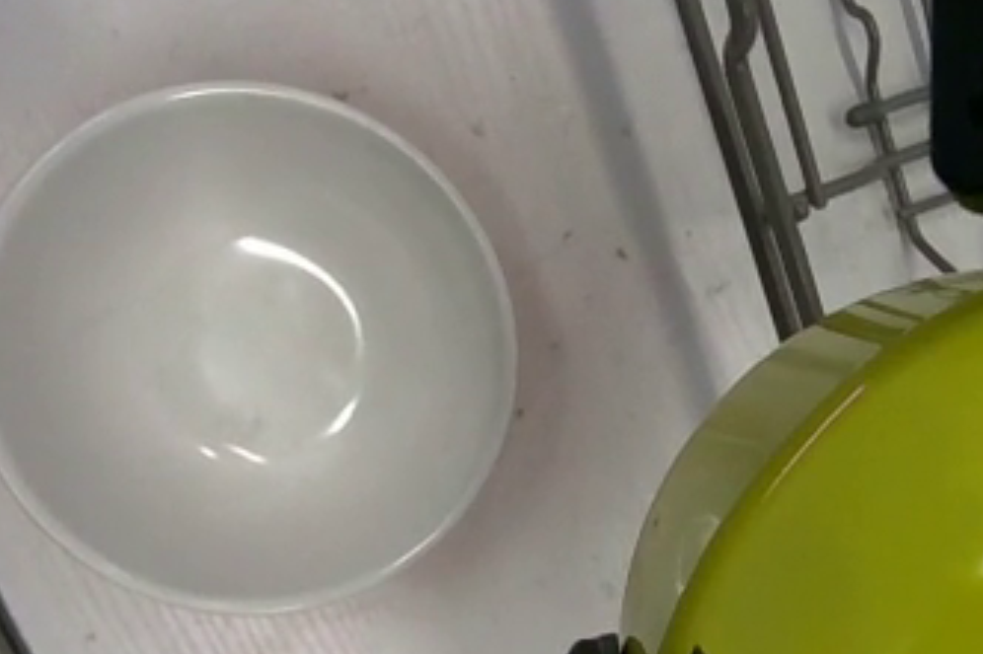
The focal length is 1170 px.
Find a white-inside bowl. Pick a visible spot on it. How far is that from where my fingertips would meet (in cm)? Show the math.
Where the fingertips would meet: pixel (640, 614), depth ≈ 14.9 cm
White-inside bowl: pixel (247, 338), depth ≈ 30.3 cm
Forward = object depth - fingertip depth = 30.3 - 14.9 = 15.4 cm
Right of the fingertips ≈ -10.4 cm
Down from the fingertips ≈ -5.3 cm
Distance = √(forward² + right² + down²) = √(15.4² + (-10.4)² + (-5.3)²) = 19.3 cm
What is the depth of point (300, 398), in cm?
30.8
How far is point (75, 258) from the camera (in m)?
0.269
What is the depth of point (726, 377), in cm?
33.6
